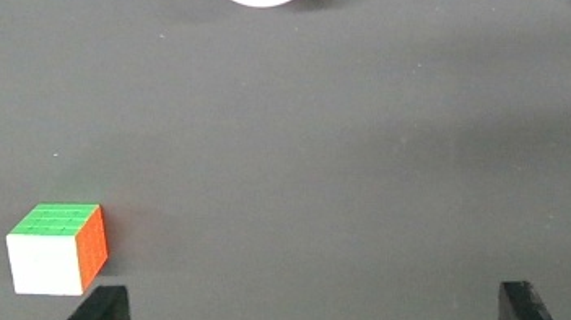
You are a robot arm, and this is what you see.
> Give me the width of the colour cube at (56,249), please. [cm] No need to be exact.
Just about 9 cm.
